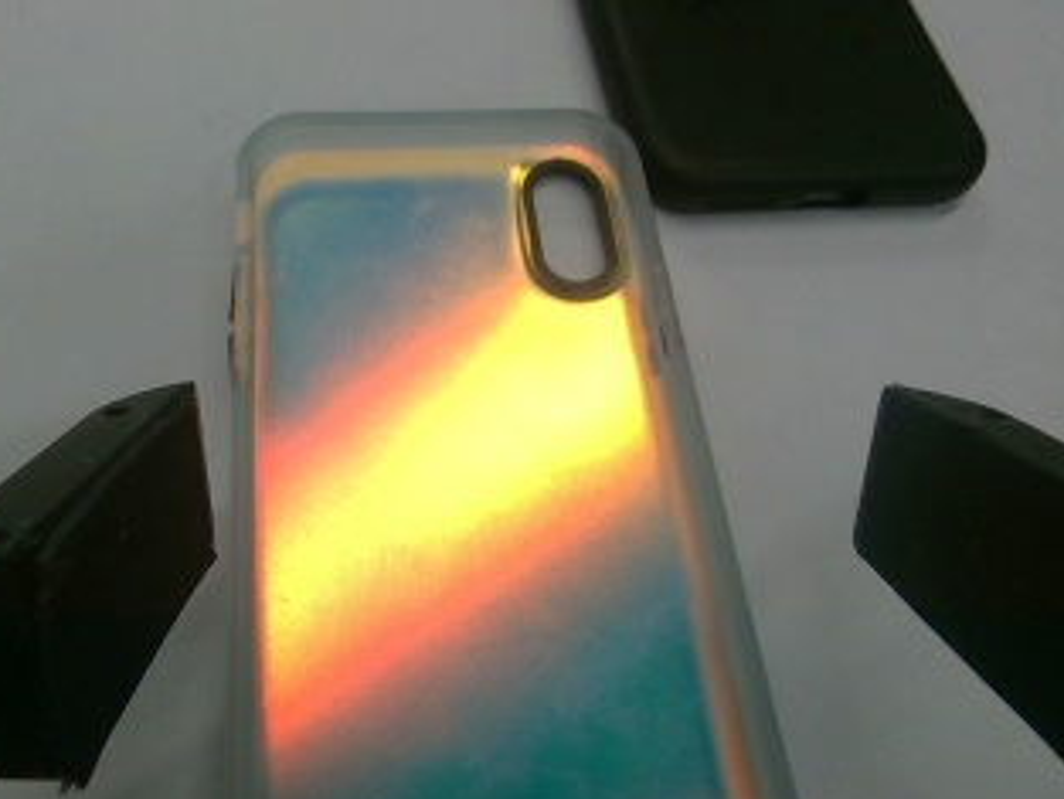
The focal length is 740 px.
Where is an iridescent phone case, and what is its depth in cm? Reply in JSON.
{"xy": [498, 664], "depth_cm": 10.9}
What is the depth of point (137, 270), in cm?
13.0
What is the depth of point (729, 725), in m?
0.109
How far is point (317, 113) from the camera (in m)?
0.148
